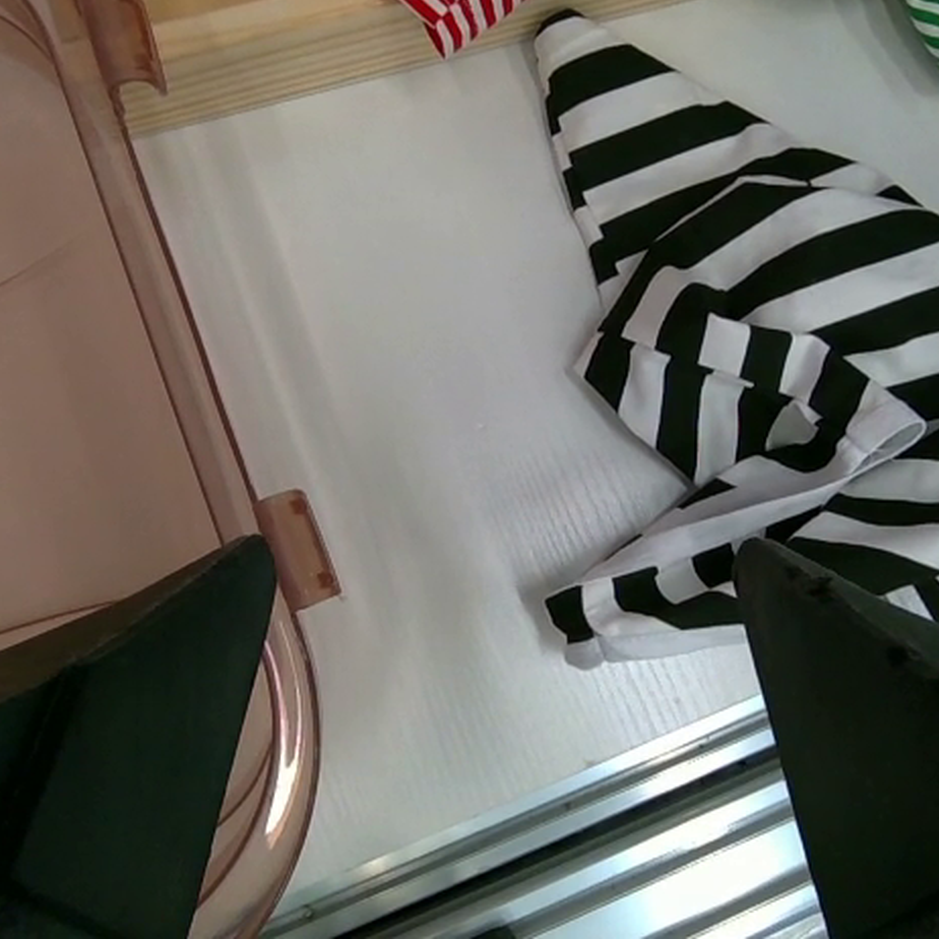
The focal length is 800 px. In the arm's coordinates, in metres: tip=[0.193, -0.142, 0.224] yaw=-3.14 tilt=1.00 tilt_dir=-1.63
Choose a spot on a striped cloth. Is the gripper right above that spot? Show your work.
Striped cloth: at (868, 399)
Where the gripper would land: (466, 561)
Error right in the image ≈ 0.158 m
Error up in the image ≈ 0.067 m
Image right, in the arm's axes = (cos(yaw), sin(yaw)) = (cos(-3.14), sin(-3.14)) = (-1.000, -0.002)
Image up, in the arm's axes = (-sin(yaw), cos(yaw)) = (0.002, -1.000)
Move = error right · image right + error up · image up = 0.158 · (-1.000, -0.002) + 0.067 · (0.002, -1.000) = (-0.158, -0.067) m
Target = tip + move = (0.193, -0.142) + (-0.158, -0.067) = (0.035, -0.209) m
Distance to move = √((-0.158)² + (-0.067)²) = 0.172 m
Lined up (within 0.02 m)? 0.172 ≥ 0.02, so no
